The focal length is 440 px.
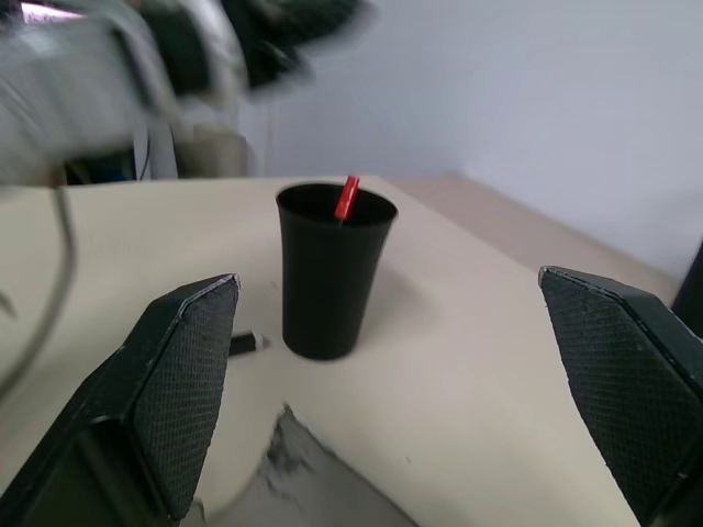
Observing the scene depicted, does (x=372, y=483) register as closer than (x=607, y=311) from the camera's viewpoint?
No

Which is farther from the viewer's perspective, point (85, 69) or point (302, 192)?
point (302, 192)

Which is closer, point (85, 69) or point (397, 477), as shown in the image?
point (85, 69)

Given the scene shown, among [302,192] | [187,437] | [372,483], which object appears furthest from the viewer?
[302,192]

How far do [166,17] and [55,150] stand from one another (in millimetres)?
73

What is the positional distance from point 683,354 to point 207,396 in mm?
78

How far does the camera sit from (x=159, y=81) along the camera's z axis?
0.614ft

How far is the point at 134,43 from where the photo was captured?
17.7 cm

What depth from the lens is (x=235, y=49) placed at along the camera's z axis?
0.195 meters

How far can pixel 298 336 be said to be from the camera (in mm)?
310

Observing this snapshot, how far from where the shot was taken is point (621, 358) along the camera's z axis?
0.071 metres

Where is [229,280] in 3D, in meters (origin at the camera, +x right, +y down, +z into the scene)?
(-0.026, 0.004, 0.096)

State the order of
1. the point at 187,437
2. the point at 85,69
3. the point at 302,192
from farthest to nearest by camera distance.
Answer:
the point at 302,192
the point at 85,69
the point at 187,437

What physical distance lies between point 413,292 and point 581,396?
32.4 centimetres

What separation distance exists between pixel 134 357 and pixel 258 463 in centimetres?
20.0

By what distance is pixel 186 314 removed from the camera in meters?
0.073

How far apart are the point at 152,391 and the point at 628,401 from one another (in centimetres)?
7.4

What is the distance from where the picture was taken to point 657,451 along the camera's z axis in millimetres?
63

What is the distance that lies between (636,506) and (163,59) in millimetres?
213

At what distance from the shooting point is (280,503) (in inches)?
8.10

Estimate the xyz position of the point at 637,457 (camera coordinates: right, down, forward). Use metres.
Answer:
(0.046, 0.031, 0.068)

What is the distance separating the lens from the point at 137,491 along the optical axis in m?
0.061

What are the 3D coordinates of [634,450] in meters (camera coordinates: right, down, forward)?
(0.046, 0.030, 0.069)
